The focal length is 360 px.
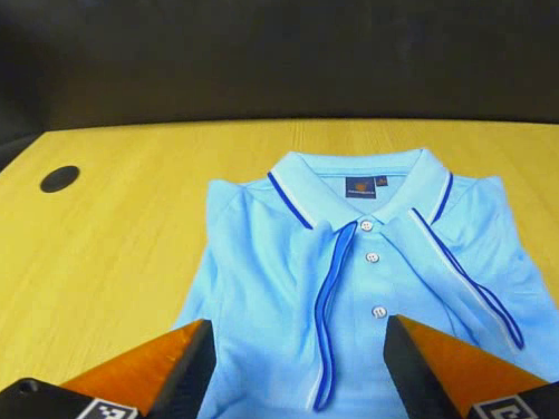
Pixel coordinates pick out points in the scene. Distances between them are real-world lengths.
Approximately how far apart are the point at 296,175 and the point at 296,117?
0.15 m

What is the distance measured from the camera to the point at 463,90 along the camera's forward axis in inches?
14.39

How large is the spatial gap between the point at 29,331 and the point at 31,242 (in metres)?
0.12

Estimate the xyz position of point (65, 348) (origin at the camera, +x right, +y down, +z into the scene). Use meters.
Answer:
(-0.151, 0.113, 0.201)

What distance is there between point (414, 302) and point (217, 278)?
131 mm

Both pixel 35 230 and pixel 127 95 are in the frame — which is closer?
pixel 35 230

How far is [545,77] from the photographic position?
0.33 meters

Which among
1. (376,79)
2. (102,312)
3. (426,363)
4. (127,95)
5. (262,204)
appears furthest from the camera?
(127,95)

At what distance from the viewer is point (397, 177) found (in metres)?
0.31

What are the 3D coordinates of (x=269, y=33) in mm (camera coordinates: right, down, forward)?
(-13, -212, 338)

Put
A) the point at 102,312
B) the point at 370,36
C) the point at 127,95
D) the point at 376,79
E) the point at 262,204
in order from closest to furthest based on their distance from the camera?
the point at 102,312, the point at 262,204, the point at 370,36, the point at 376,79, the point at 127,95

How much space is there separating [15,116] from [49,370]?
0.47 meters

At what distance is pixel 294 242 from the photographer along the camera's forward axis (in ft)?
0.84

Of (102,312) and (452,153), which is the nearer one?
(102,312)

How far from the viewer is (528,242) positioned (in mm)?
237

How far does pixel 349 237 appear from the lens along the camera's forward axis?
24.8cm

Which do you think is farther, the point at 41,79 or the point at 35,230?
the point at 41,79

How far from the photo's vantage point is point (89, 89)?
0.41 meters

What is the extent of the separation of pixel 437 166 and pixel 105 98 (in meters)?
0.42

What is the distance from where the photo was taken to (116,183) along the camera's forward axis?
353 mm

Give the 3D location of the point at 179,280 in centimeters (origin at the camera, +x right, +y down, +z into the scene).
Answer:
(-7.3, 5.9, 24.9)

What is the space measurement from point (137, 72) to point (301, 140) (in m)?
0.23

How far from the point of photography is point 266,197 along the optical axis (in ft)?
0.98
